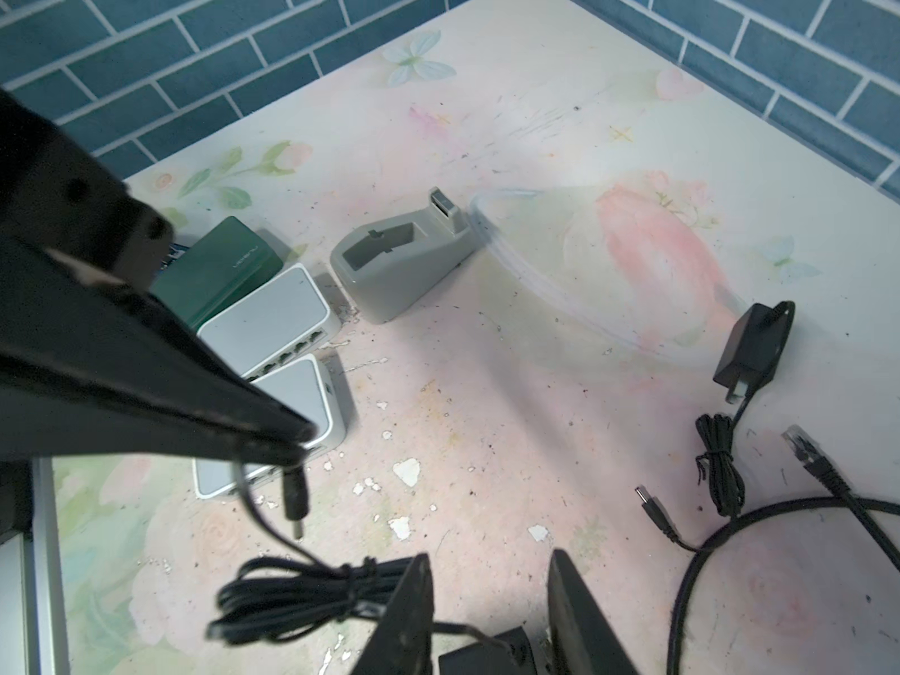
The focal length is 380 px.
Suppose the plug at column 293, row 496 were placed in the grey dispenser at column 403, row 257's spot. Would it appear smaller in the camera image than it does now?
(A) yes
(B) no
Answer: A
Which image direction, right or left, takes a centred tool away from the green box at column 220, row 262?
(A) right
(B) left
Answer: A
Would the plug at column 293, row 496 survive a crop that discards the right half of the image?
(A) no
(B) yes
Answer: B
